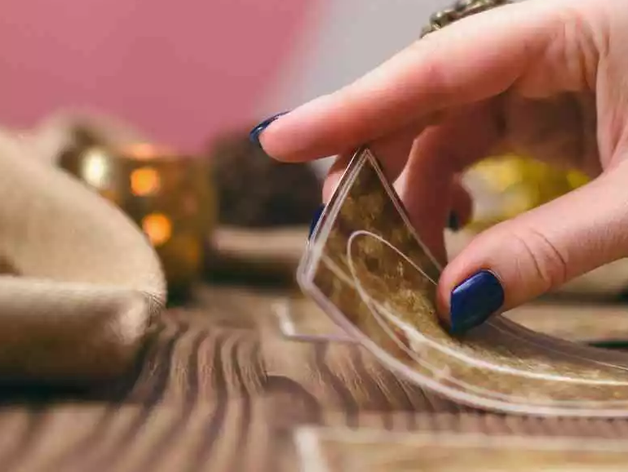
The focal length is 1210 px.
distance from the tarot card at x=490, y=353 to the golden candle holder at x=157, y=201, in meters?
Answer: Best guess: 0.16 meters.
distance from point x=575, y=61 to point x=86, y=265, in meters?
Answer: Best guess: 0.14 meters.
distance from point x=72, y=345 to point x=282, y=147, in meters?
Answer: Best guess: 0.07 meters.
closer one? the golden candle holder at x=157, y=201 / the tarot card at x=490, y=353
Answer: That's the tarot card.
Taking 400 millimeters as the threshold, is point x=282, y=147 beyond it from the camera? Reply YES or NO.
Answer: NO
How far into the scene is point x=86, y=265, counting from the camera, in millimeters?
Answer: The depth is 331 millimeters.
